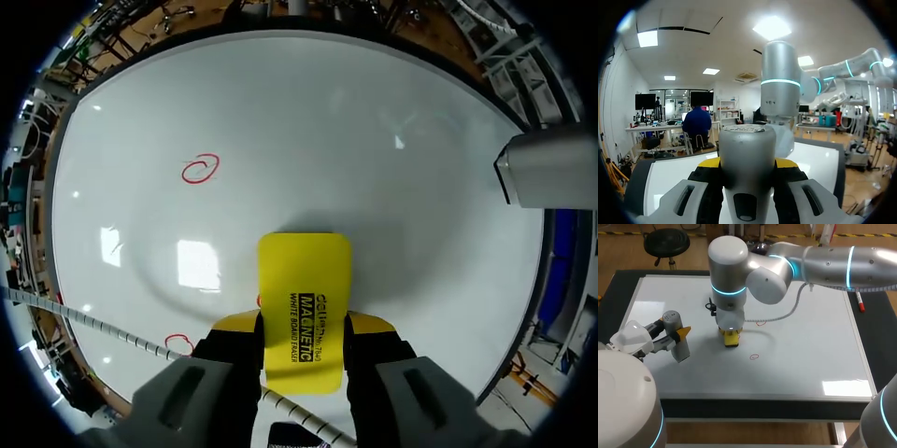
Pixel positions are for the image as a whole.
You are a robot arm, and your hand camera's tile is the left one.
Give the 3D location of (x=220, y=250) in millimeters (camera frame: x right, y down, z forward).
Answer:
(-60, 16, 131)

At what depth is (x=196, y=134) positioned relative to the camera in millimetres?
124

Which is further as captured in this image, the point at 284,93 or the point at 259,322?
the point at 284,93

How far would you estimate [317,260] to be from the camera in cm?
9.8

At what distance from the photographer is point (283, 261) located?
0.10 meters

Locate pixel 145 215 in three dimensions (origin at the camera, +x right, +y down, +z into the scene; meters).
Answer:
(-0.134, -0.011, 0.127)

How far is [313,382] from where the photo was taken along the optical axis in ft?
0.31

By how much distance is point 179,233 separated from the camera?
0.13m

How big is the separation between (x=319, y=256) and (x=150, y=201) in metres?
0.14

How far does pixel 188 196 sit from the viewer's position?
128mm

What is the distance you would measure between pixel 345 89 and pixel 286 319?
0.538ft

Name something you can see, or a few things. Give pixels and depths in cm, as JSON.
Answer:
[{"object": "yellow eraser", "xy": [303, 299], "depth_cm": 9.5}]

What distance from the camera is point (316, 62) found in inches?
4.79

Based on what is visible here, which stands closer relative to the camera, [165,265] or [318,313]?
[318,313]

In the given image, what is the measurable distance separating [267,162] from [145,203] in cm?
11.1

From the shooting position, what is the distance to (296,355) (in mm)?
94

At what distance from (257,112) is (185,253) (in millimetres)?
120
